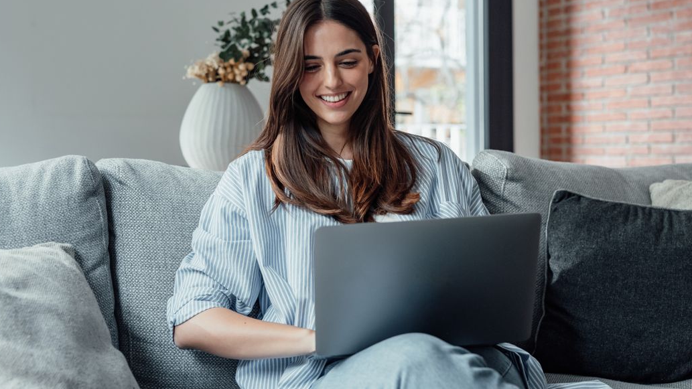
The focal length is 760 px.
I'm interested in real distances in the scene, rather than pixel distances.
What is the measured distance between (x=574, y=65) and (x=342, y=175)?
355cm

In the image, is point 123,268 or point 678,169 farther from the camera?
point 678,169

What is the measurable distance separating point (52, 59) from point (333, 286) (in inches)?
90.1

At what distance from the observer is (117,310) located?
4.81 feet

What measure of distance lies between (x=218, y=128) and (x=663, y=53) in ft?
9.62

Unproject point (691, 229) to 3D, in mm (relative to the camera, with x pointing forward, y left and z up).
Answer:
(1608, -735, -75)

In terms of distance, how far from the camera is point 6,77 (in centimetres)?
286

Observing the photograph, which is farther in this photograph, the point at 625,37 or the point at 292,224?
the point at 625,37

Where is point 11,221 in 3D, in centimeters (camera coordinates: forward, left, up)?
(139, 61, -5)

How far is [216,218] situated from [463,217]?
53 cm

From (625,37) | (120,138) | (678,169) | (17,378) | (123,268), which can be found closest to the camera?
(17,378)

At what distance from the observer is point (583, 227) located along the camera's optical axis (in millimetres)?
1633

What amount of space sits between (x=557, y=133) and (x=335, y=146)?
11.4 feet

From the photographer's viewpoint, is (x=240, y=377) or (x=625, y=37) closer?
(x=240, y=377)

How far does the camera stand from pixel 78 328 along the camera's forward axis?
1195 millimetres

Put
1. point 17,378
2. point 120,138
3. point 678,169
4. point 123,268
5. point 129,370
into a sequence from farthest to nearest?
point 120,138 → point 678,169 → point 123,268 → point 129,370 → point 17,378

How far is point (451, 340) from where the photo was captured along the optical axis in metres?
1.18

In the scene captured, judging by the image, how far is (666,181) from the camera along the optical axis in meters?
1.97

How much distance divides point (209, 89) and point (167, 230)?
1034mm

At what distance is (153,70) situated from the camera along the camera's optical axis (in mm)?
3189

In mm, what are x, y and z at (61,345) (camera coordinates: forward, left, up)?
(1133, 424, -226)

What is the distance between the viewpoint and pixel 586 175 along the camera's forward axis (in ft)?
6.29

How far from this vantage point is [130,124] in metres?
3.15
